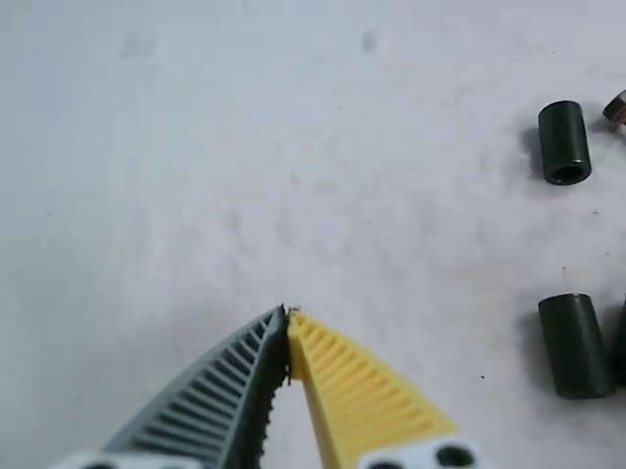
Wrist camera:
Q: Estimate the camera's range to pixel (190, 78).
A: It's about 28.0cm away.
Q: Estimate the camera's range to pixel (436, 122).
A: It's about 23.0cm away.
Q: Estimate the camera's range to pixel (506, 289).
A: It's about 18.4cm away.
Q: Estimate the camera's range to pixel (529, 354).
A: It's about 17.1cm away.
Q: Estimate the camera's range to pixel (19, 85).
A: It's about 30.5cm away.
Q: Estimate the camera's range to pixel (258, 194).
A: It's about 22.3cm away.
